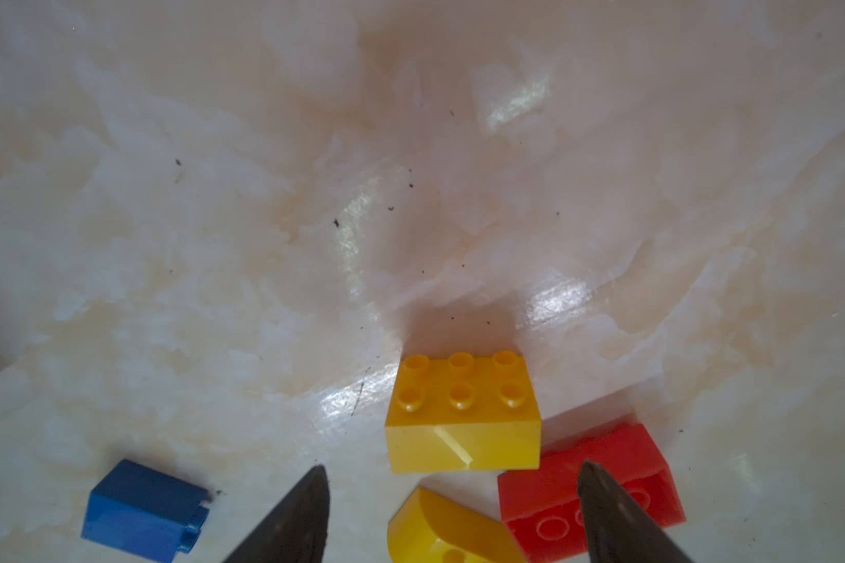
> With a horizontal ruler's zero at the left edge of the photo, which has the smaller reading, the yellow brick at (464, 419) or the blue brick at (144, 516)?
the blue brick
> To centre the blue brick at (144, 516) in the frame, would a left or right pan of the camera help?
left
